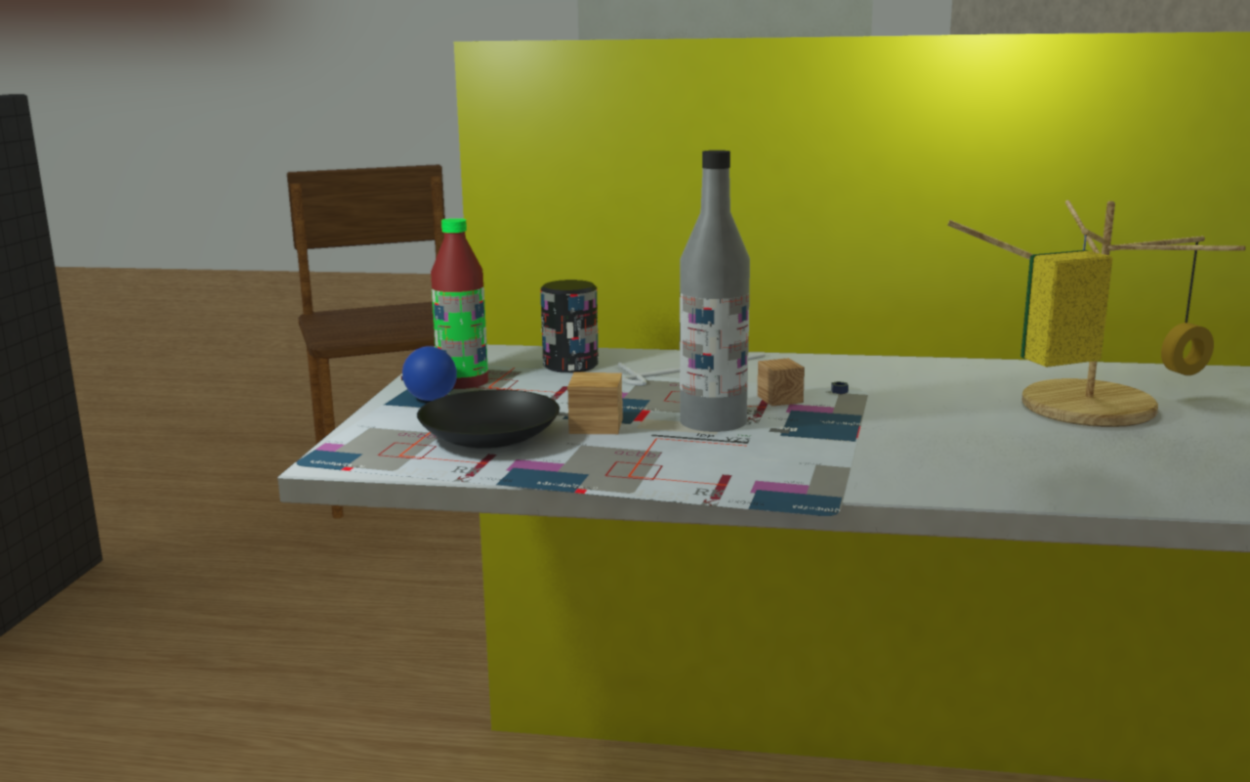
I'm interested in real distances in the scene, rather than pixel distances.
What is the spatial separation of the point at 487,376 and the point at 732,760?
90.4cm

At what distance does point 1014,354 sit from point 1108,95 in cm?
38.8

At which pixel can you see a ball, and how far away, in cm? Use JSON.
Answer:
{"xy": [429, 373], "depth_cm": 135.0}

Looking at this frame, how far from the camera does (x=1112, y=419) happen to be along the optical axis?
1.259 m

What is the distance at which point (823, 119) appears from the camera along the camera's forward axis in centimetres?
166.0

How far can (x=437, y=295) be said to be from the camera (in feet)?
4.610

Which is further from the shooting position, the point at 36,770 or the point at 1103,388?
the point at 36,770

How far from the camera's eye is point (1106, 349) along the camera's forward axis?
1695 millimetres

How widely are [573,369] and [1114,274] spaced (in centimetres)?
80.9

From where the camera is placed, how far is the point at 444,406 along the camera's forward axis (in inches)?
50.92

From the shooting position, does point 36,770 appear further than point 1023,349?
Yes

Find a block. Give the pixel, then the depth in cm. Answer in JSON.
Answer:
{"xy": [780, 381], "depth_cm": 134.3}

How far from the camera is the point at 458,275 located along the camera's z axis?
4.557 feet

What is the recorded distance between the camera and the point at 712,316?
1227mm

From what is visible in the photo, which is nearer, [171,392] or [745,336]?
[745,336]

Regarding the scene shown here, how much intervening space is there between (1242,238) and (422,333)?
1939 mm

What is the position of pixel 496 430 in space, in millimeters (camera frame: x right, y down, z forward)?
(-142, 44, 1267)

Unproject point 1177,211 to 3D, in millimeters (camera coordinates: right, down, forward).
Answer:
(783, -254, 1623)

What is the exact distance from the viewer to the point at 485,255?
180.0cm
